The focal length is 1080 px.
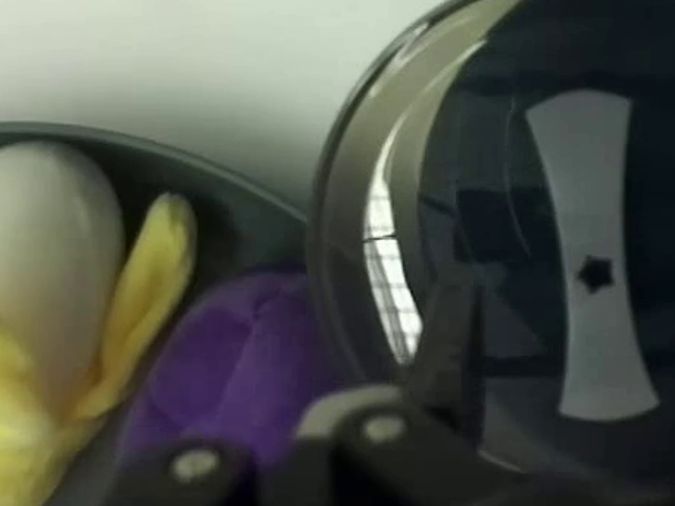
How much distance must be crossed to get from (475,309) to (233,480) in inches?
1.88

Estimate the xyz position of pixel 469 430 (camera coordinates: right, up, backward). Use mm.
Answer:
(17, -22, -135)

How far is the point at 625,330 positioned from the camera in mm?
191

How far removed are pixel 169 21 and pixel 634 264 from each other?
0.16 meters

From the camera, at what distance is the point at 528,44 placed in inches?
7.75

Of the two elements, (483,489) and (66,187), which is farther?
(66,187)

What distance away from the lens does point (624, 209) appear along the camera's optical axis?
19.2cm

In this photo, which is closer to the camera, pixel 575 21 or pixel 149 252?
pixel 575 21

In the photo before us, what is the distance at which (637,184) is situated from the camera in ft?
0.63

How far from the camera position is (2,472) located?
27.9 cm

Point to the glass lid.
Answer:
(599, 253)

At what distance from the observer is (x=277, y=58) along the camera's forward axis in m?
0.30

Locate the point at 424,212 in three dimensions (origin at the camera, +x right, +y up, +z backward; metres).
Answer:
(0.017, 0.008, -0.206)

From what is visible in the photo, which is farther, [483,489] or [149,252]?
[149,252]

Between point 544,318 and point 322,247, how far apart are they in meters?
0.05

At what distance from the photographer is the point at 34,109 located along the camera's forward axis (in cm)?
32.3

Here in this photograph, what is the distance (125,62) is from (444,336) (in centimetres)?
19.9

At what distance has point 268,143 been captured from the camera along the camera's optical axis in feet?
1.01
